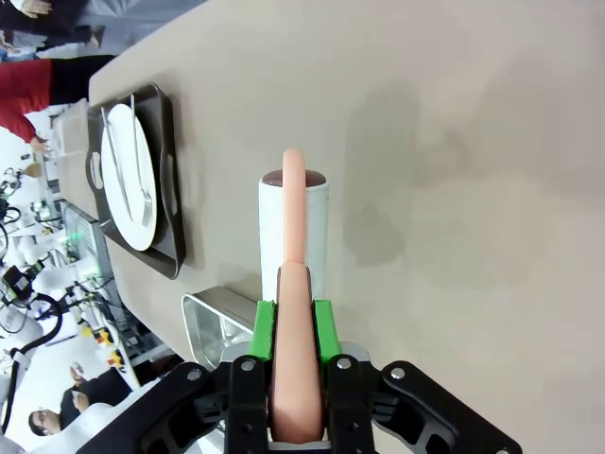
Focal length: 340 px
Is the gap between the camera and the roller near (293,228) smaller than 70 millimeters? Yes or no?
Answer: No
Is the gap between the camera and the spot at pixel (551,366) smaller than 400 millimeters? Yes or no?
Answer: Yes
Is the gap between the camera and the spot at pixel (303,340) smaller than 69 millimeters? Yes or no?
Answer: No
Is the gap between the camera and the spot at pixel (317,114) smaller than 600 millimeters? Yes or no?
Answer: Yes
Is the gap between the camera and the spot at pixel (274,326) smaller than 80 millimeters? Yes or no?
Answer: No
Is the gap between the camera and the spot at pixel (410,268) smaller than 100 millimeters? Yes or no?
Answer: No
